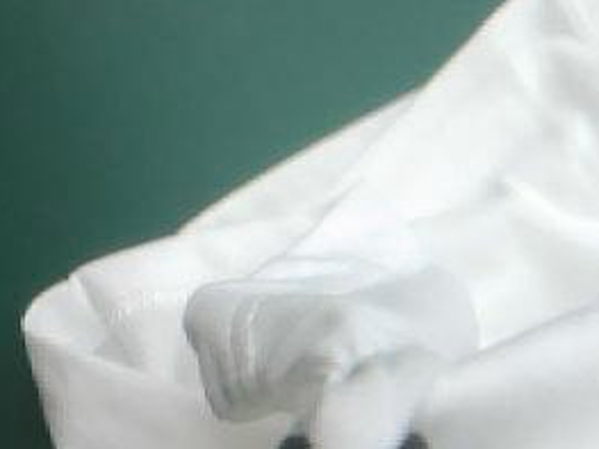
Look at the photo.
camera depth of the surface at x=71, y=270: 324 millimetres.
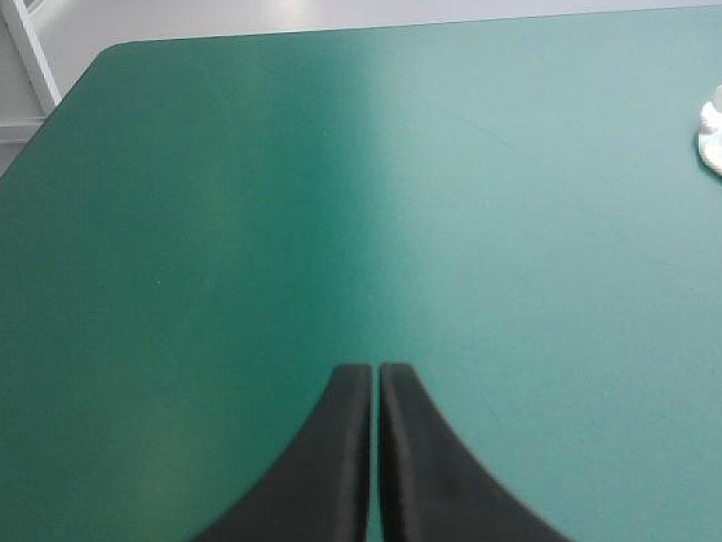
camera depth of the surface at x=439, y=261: 411 millimetres.
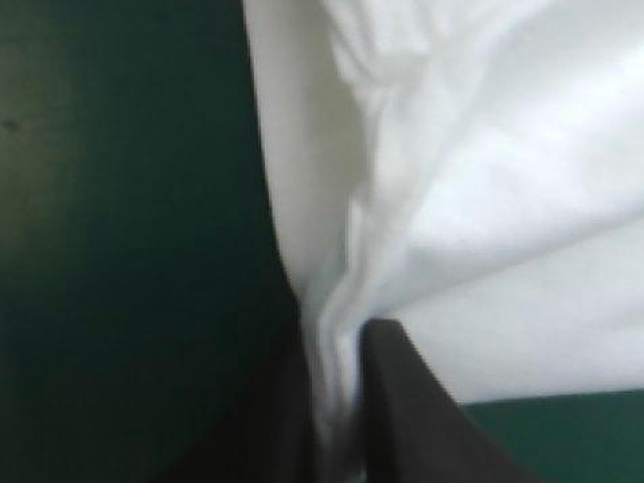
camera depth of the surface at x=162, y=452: 123 millimetres.
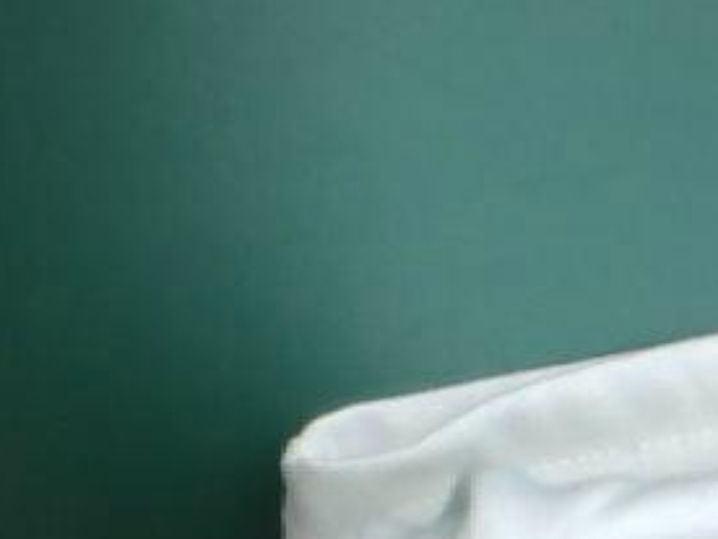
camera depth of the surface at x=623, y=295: 191 millimetres.
